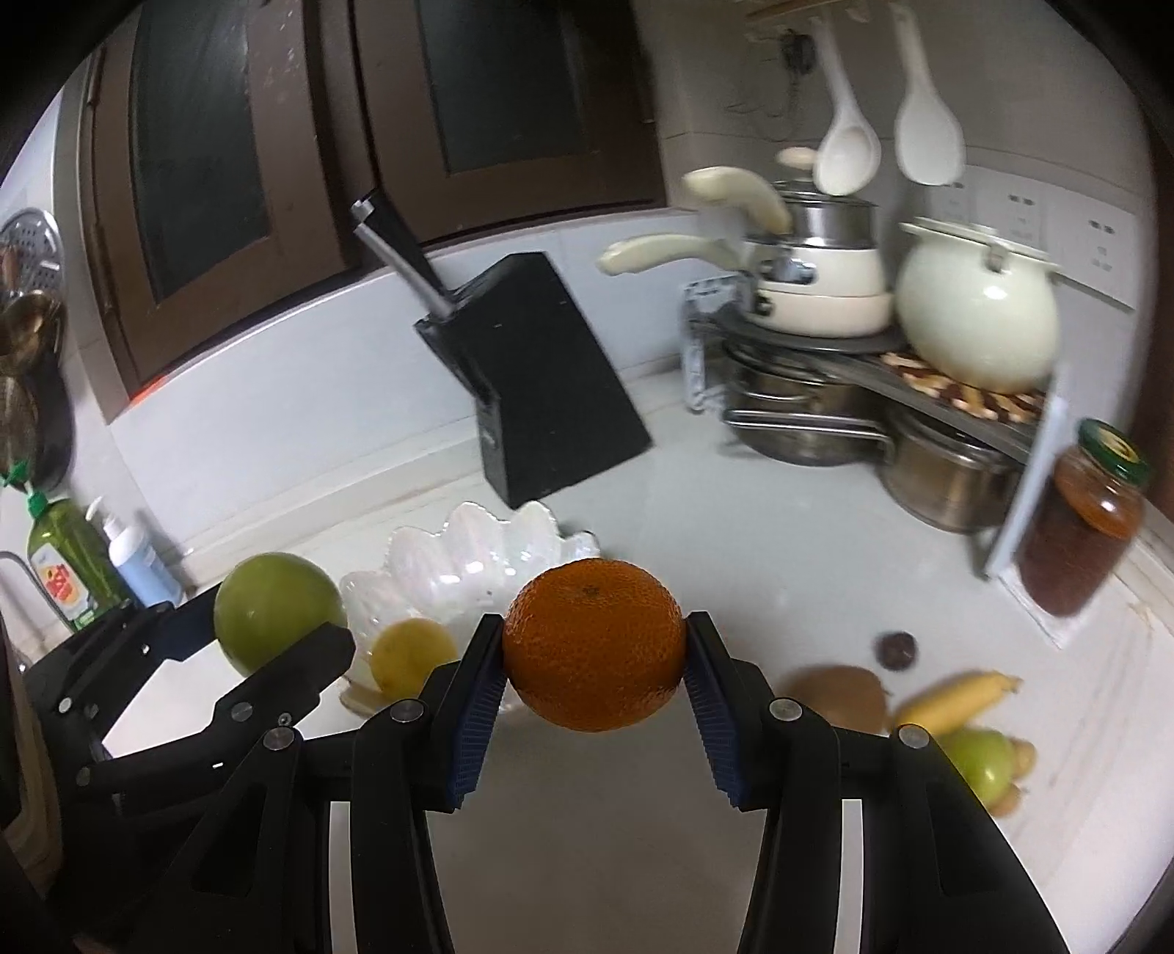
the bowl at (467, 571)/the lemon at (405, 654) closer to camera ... The lemon.
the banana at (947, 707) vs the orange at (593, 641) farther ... The banana.
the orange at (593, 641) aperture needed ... 4 cm.
